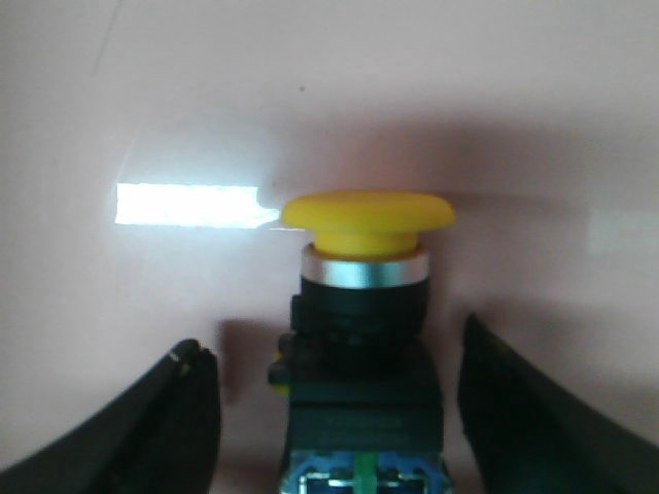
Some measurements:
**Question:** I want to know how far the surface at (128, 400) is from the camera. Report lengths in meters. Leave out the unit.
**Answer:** 0.089

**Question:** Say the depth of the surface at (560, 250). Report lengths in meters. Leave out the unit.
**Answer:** 0.138

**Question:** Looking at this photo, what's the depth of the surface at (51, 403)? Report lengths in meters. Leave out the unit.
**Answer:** 0.141

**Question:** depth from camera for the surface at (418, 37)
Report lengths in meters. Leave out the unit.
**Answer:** 0.133

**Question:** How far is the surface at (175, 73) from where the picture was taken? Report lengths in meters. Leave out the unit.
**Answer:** 0.133

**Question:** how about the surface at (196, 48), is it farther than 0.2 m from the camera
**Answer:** No.

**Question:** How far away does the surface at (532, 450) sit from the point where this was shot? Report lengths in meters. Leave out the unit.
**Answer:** 0.078

